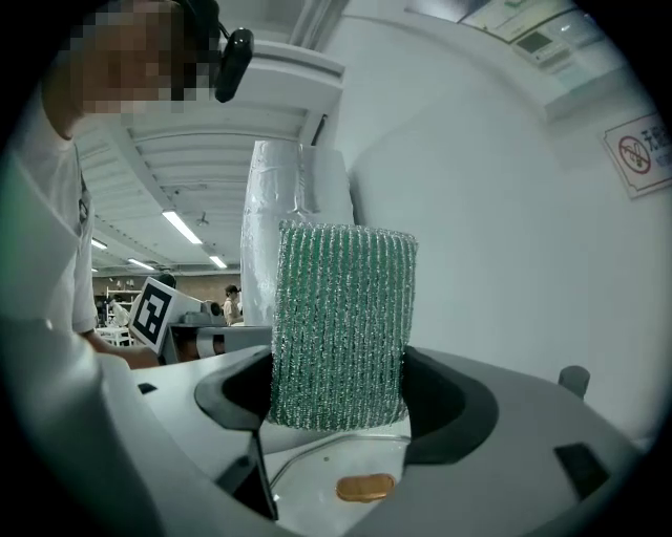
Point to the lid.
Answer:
(314, 462)

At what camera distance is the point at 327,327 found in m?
0.096

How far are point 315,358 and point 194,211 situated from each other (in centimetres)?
309.5

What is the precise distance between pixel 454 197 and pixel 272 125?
5.487 feet

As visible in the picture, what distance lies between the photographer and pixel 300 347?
3.69 inches

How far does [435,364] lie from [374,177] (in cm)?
61.8

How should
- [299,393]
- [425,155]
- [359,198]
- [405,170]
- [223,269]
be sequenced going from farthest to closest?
[223,269], [359,198], [405,170], [425,155], [299,393]

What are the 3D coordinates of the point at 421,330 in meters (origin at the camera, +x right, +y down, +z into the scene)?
(0.217, 0.164, 0.369)

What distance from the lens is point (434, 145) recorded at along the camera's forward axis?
318mm

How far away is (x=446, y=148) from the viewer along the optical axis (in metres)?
0.290

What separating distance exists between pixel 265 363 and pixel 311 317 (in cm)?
4.3

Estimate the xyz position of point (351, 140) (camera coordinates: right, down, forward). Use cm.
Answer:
(6.6, -64.8, 67.4)

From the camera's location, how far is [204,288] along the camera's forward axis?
386.0cm

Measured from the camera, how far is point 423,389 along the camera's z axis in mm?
73

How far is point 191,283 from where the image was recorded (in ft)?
12.218

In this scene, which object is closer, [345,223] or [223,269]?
[345,223]

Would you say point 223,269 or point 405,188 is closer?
point 405,188

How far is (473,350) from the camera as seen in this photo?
249 millimetres
